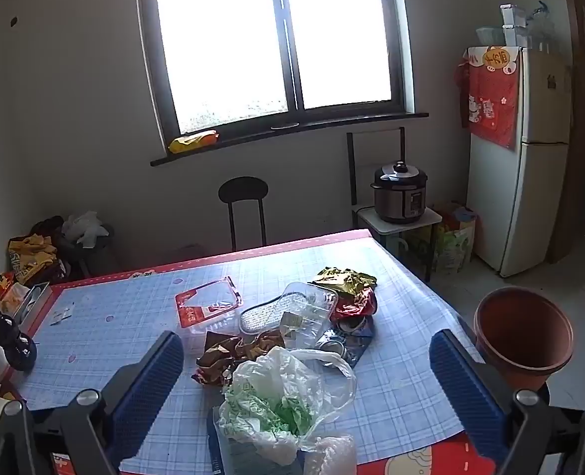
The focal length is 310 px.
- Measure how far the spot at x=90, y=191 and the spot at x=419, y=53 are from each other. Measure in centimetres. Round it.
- About 205 cm.
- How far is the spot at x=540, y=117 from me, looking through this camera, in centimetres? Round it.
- About 112 cm.
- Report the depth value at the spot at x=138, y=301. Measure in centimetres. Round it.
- About 76 cm.
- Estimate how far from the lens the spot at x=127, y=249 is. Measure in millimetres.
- About 1607 mm.
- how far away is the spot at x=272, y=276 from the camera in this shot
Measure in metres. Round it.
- About 0.78 m.
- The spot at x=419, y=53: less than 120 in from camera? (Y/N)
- Y.
